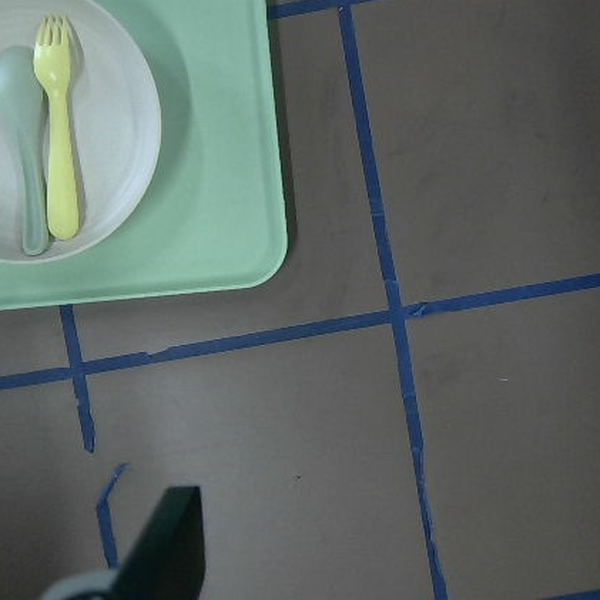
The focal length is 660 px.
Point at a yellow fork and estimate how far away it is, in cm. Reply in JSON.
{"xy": [52, 44], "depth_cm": 47.8}
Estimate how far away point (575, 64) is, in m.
0.489
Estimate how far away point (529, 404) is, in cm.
49.8
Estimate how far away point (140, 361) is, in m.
0.496
